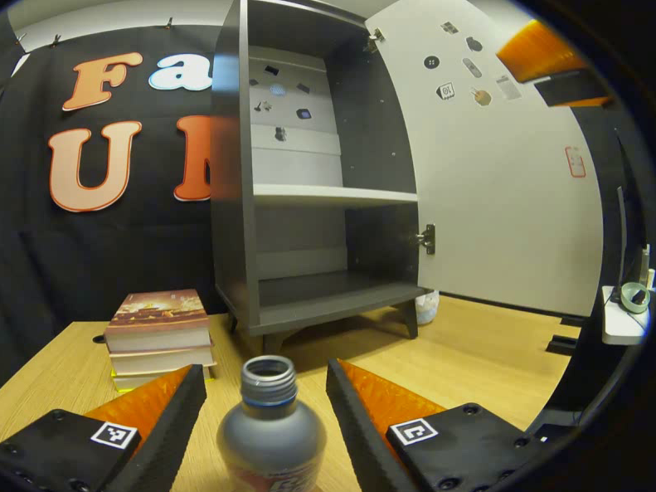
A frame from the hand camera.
Say how far the point at (x=367, y=236) is from the point at (x=239, y=245). Measure in metres. A rough figure will do.
Answer:
0.39m
Looking at this photo, is the point at (x=234, y=146) farther from the camera than the point at (x=367, y=236)? Reply YES or NO.
Answer:
NO
the depth at the point at (x=117, y=358)? Measure in metres. A rough figure will do.
Answer:
0.30m
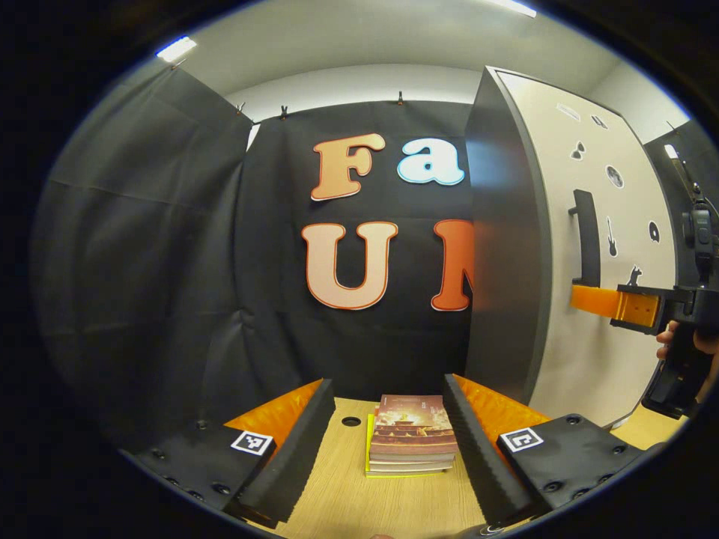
Say how far the point at (x=393, y=413) is from the point at (x=552, y=379). Measure in metres. A rough figure will do.
Answer:
0.40m
Looking at this photo, is the point at (x=552, y=379) farther from the camera than the point at (x=255, y=245)? Reply YES or NO.
Answer:
NO
the depth at the point at (x=437, y=425)? Measure in metres. A rough figure will do.
Answer:
0.42m
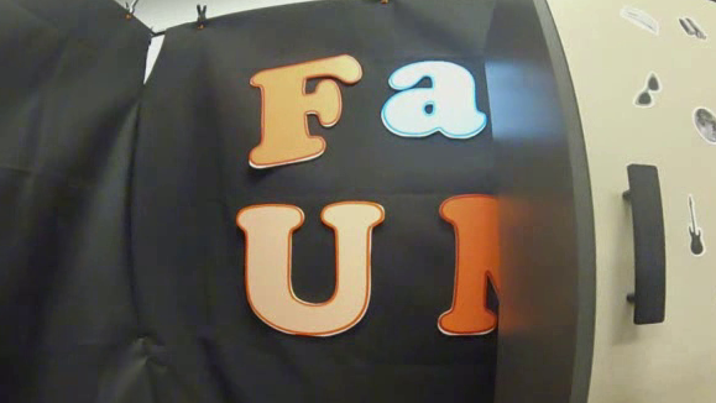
Say how far the point at (x=560, y=324) is from the point at (x=261, y=247). Measure in metres. A rough figure will do.
Answer:
0.67m
Looking at this photo, is the point at (x=218, y=41) farther from the camera than the point at (x=588, y=401)? Reply YES or NO.
Answer:
YES
the depth at the point at (x=93, y=228)? Measure in metres. A rough figure will do.
Answer:
0.79m
